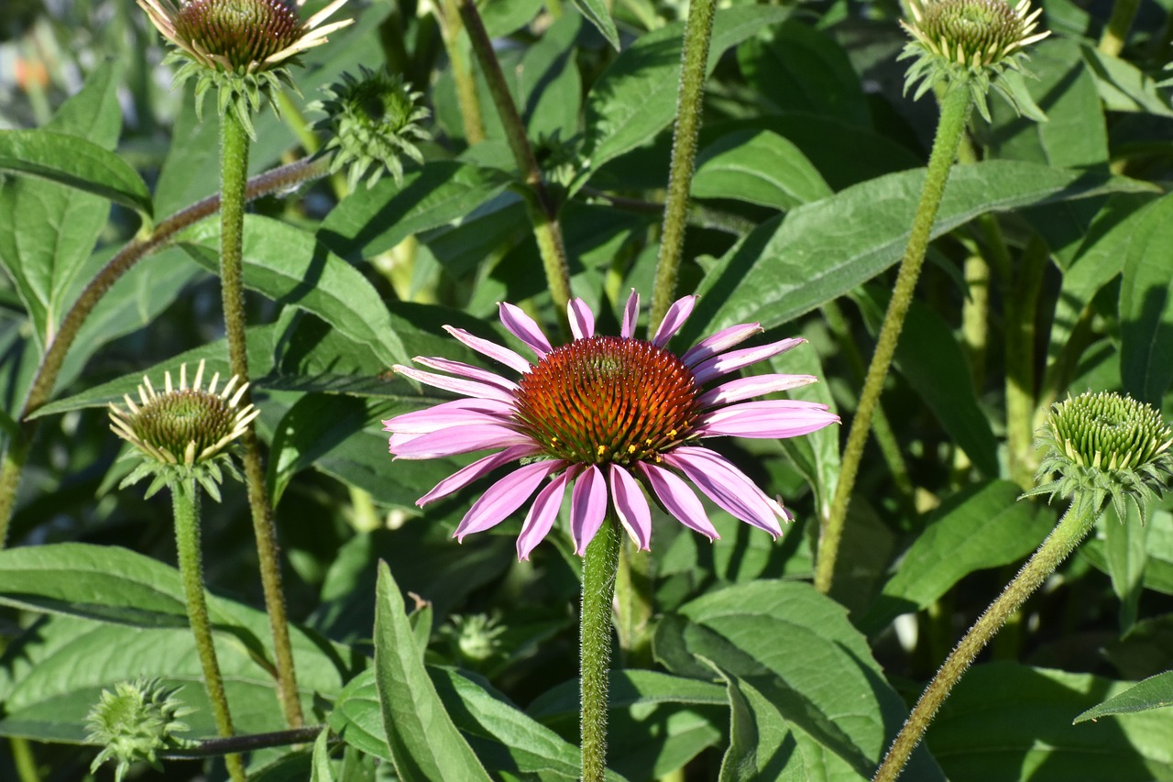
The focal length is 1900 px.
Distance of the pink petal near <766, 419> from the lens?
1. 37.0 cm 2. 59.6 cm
1. 37.0 cm
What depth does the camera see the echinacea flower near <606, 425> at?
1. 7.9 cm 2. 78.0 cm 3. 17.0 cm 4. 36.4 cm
4. 36.4 cm
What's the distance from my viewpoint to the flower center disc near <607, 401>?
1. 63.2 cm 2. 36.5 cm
2. 36.5 cm
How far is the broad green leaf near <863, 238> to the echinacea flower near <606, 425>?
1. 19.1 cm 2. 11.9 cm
2. 11.9 cm
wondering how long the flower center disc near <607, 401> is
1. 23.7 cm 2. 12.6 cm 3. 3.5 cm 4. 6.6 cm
3. 3.5 cm
